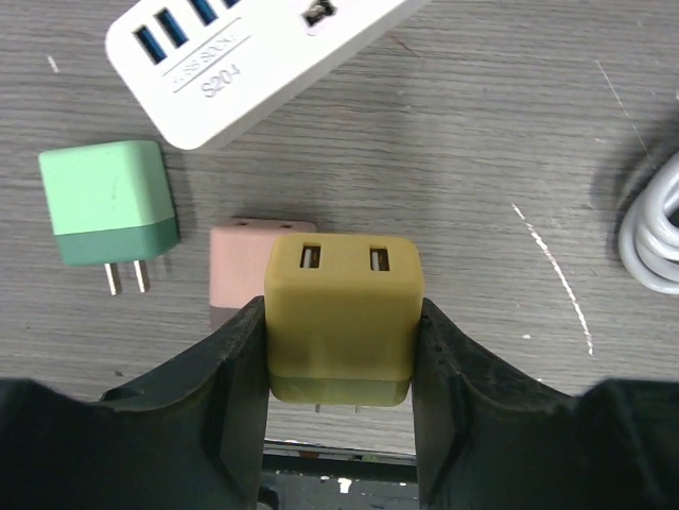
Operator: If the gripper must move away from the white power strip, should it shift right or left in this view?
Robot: right
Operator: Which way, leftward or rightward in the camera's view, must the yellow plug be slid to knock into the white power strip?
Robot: leftward
